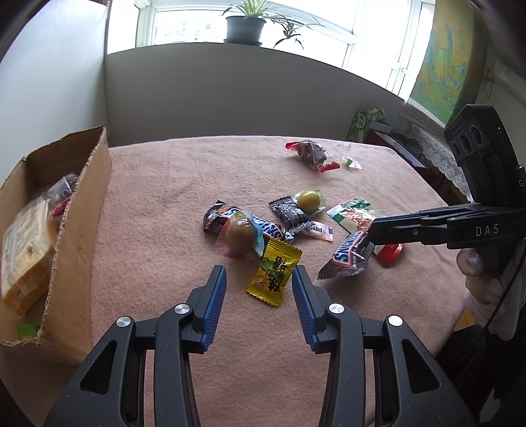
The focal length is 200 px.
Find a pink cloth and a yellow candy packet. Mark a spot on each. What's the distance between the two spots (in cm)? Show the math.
Pink cloth: pixel (260, 375), depth ≈ 10.3 cm
Yellow candy packet: pixel (282, 257), depth ≈ 15.3 cm
Offset in the image plane ≈ 7.5 cm
Depth offset = 15.3 − 10.3 = 5.0 cm
Straight-line distance = √(offset in the image plane² + depth offset²) = √(7.5² + 5.0²) = 9.0 cm
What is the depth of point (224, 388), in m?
0.093
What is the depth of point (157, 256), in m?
0.153
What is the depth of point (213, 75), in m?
0.572
